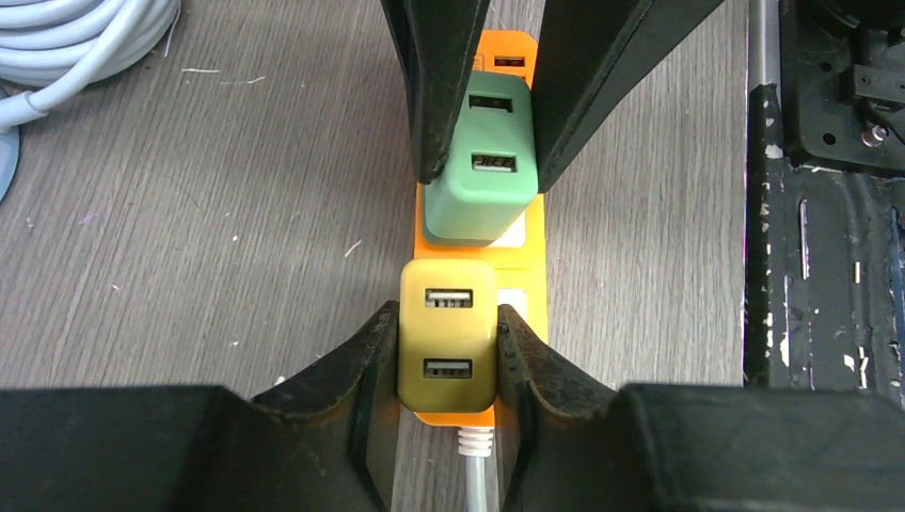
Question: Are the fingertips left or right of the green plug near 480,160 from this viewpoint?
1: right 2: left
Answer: 2: left

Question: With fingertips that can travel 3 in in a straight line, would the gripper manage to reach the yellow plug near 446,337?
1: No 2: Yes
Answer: 2: Yes

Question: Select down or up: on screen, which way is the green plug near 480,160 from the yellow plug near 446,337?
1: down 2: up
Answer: 2: up

